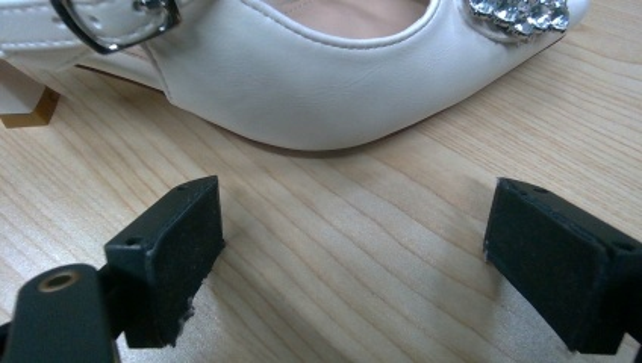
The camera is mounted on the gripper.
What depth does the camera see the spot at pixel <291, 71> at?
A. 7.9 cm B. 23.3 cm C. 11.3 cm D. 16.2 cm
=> A
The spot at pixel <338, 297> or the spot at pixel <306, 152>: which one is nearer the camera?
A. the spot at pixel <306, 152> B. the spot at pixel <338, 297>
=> B
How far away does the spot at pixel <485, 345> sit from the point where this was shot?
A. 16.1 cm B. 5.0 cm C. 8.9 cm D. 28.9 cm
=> C
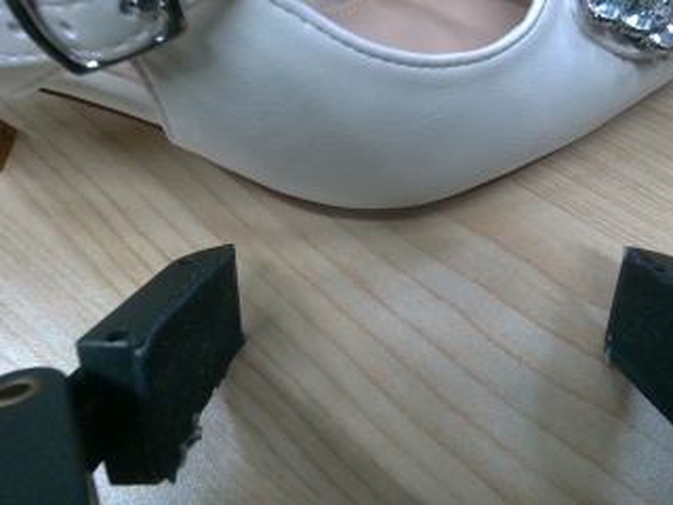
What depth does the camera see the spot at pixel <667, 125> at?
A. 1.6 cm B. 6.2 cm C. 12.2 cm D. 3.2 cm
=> C
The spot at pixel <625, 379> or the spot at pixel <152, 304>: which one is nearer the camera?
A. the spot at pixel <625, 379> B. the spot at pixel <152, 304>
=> B
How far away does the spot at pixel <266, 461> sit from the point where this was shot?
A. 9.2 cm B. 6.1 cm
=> A
